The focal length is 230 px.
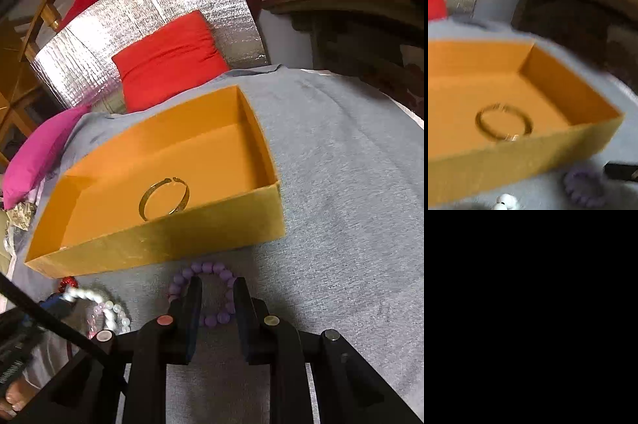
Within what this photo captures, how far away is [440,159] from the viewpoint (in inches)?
5.10

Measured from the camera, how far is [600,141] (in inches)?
10.50

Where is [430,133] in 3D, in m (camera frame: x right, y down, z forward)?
(-0.104, 0.027, 0.217)

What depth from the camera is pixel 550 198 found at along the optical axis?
8.10 inches

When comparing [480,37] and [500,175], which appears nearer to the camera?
[500,175]

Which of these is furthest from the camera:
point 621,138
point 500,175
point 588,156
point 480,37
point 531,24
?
point 531,24

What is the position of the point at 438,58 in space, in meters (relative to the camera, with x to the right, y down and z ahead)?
(-0.125, -0.068, 0.296)

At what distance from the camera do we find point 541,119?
11.84 inches

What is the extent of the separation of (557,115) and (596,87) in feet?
0.640

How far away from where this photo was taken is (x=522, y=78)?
0.388 metres

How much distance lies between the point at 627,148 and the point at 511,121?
19.0cm

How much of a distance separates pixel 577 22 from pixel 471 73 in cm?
76.4

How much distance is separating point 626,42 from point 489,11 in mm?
614

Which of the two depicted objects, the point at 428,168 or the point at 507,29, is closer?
the point at 428,168

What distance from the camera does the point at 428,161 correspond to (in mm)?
125

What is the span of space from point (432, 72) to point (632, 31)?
0.757m

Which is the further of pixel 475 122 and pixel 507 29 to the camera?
pixel 507 29

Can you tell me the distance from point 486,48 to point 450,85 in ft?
0.259

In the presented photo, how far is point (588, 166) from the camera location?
0.870 feet

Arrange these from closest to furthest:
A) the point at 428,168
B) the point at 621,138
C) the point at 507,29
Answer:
the point at 428,168
the point at 621,138
the point at 507,29

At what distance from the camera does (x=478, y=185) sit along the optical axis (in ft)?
0.565

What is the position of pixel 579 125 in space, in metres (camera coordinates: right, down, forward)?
(0.065, 0.026, 0.319)

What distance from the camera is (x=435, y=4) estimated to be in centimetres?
65.6
